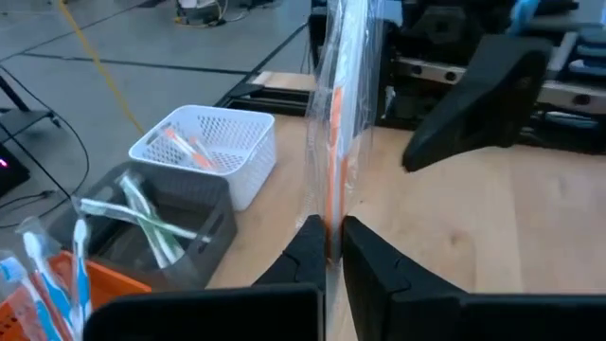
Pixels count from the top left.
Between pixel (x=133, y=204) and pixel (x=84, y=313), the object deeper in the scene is pixel (x=133, y=204).
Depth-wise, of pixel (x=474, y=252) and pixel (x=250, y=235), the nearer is pixel (x=474, y=252).
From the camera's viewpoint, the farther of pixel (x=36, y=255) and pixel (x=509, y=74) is pixel (x=36, y=255).
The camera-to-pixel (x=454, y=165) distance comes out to 48.3 centimetres.
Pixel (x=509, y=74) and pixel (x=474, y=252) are 29.4 centimetres apart.
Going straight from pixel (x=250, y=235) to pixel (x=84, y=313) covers 19.9 centimetres.
